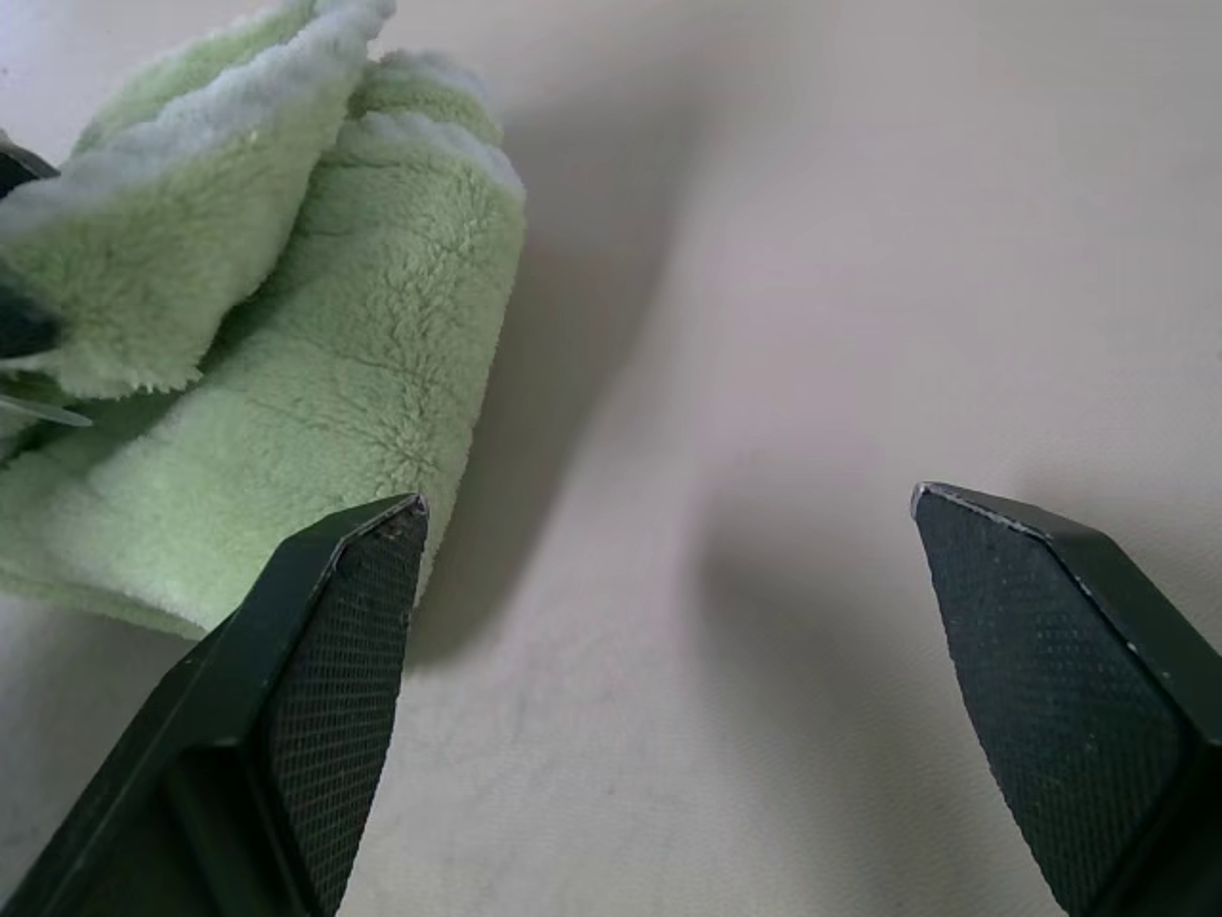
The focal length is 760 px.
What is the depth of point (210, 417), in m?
0.123
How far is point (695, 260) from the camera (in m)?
0.163
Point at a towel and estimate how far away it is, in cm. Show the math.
Location: (273, 247)
Edges: (60, 318), (501, 318)
Size in the image = 501 - 60 = 441 px
Physical size: about 6.7 cm
Distance = focal length * physical size / size in the image = 760 * 6.7 / 441 = 11.5 cm
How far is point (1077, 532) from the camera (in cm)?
7.5
